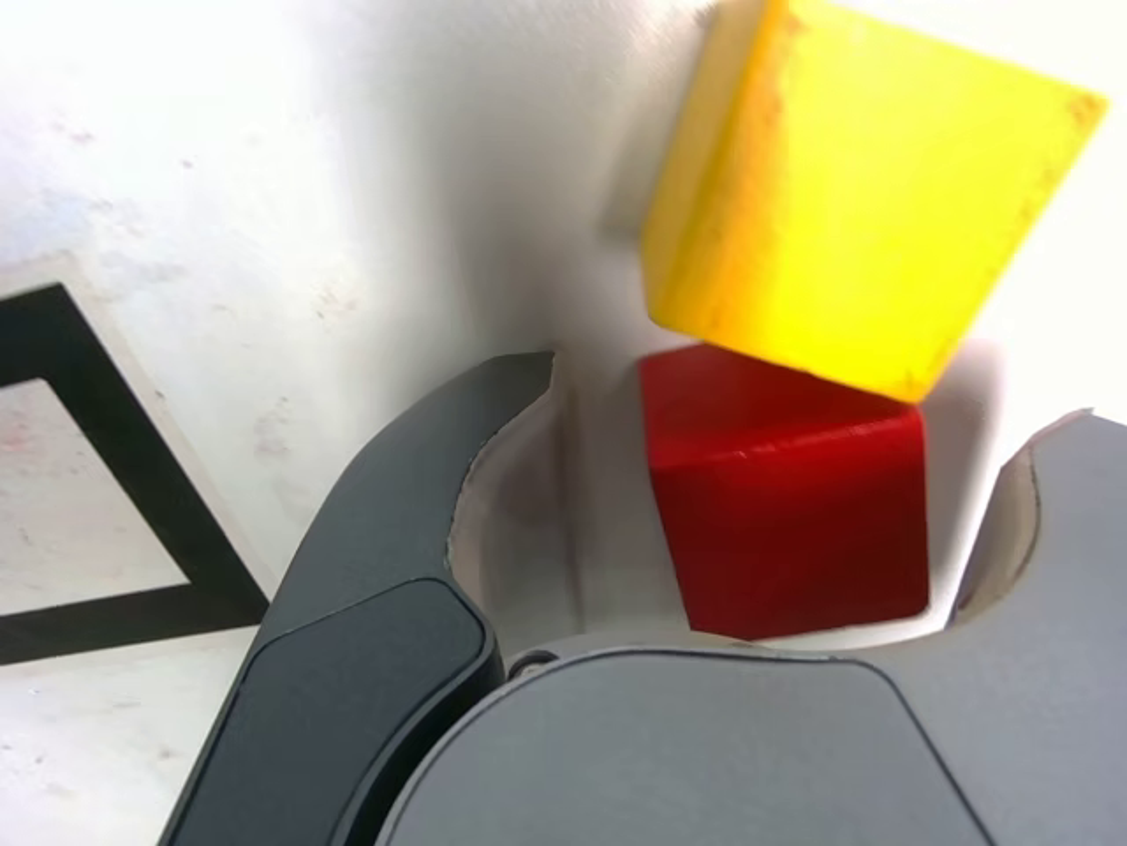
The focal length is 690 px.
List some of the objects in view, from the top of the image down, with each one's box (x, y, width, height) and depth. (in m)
- yellow cube: [641, 0, 465, 402], 0.080 m
- red cube: [639, 345, 289, 295], 0.105 m

